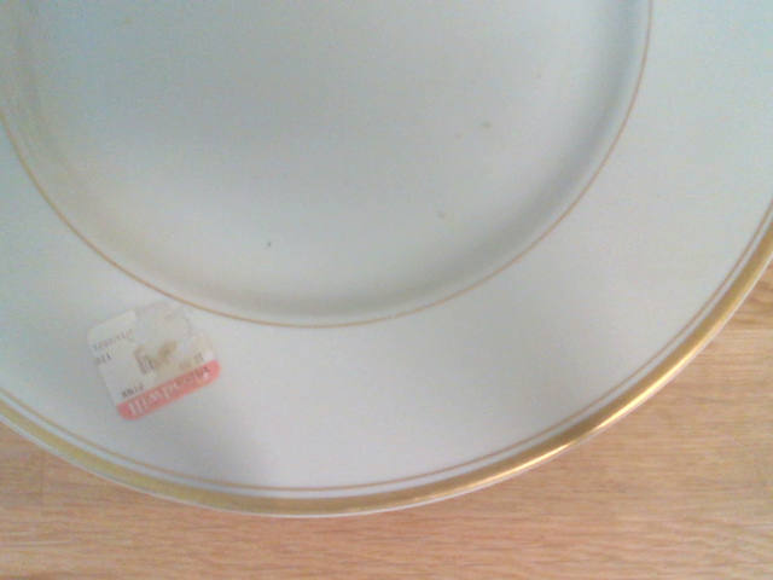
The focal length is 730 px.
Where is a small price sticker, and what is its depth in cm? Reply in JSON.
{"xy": [155, 360], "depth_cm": 18.0}
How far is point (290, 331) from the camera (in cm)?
18.4
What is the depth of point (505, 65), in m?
0.20
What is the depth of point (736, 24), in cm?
18.3
